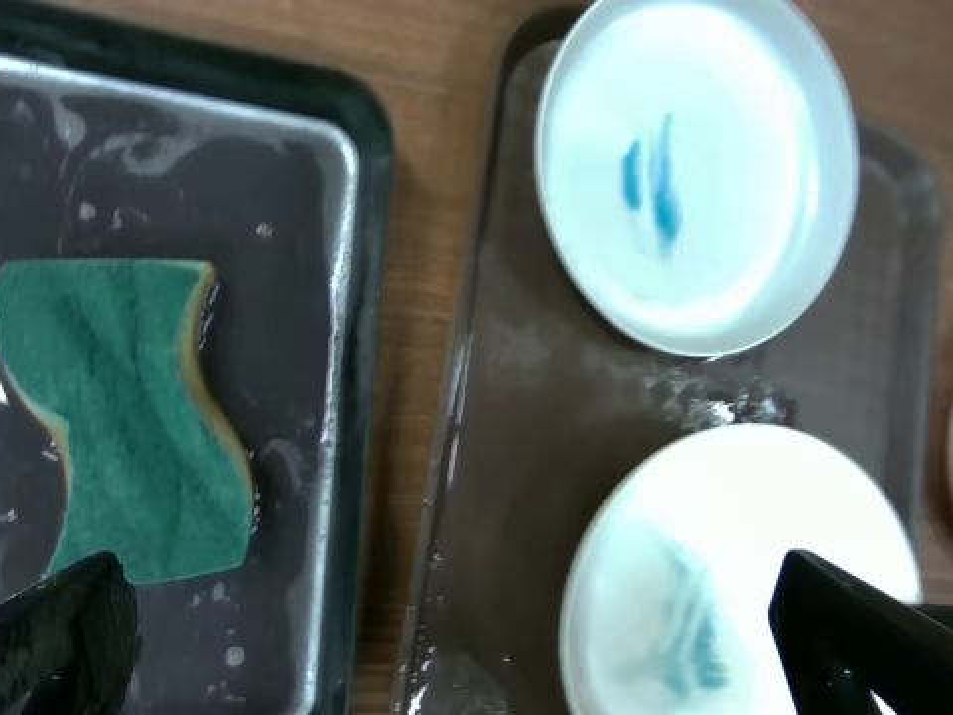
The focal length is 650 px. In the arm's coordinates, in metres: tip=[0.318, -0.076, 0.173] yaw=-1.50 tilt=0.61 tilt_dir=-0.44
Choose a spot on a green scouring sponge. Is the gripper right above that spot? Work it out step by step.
Green scouring sponge: pixel (98, 318)
Where the gripper would land: (311, 466)
Gap right in the picture ≈ -0.077 m
Gap up in the picture ≈ 0.055 m
Picture right, in the arm's axes = (cos(yaw), sin(yaw)) = (cos(-1.50), sin(-1.50)) = (0.071, -0.997)
Picture up, in the arm's axes = (-sin(yaw), cos(yaw)) = (0.997, 0.071)
Move = gap right × picture right + gap up × picture up = -0.077 × (0.071, -0.997) + 0.055 × (0.997, 0.071) = (0.049, 0.081) m
Goal = tip + move = (0.318, -0.076) + (0.049, 0.081) = (0.367, 0.005) m
Length of the move = √(0.049² + 0.081²) = 0.095 m
Lined up (within 0.02 m)? 0.095 ≥ 0.02, so no
